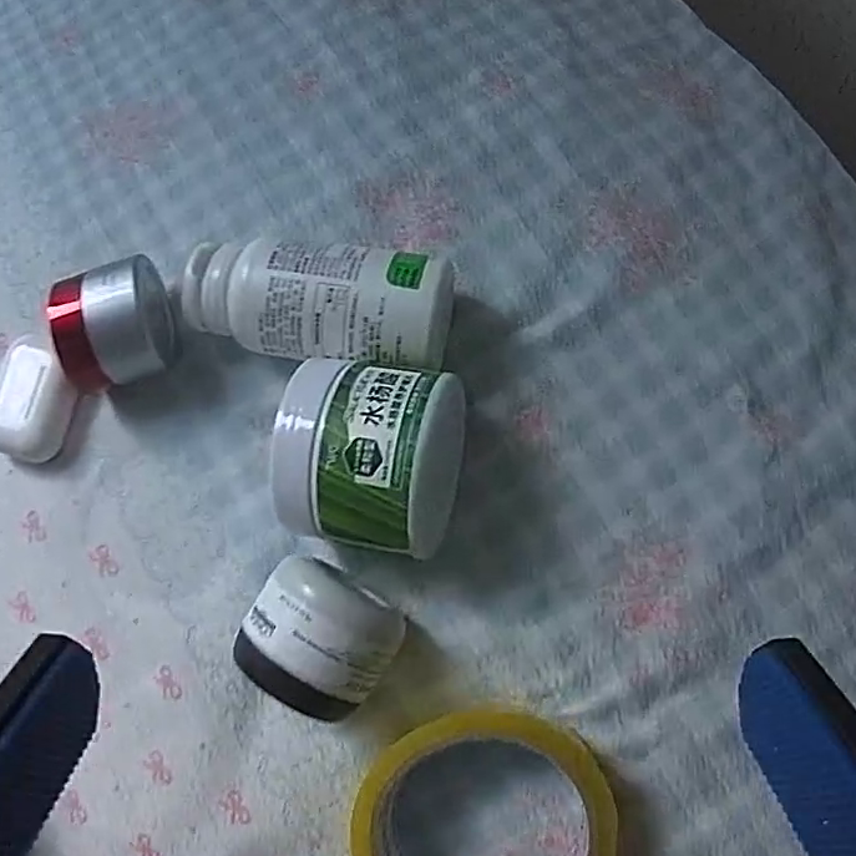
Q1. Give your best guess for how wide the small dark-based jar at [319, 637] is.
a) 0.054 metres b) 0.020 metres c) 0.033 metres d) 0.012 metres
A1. a) 0.054 metres

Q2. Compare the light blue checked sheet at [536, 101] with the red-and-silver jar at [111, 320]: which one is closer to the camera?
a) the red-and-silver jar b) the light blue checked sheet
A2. a) the red-and-silver jar

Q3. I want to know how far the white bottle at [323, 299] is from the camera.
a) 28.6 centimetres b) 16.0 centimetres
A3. a) 28.6 centimetres

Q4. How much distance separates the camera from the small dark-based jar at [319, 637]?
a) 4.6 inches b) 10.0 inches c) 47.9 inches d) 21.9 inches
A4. b) 10.0 inches

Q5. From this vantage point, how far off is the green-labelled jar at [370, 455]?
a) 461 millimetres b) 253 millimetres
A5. b) 253 millimetres

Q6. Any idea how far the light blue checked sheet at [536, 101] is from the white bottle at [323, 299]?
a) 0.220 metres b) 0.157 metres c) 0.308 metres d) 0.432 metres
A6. b) 0.157 metres

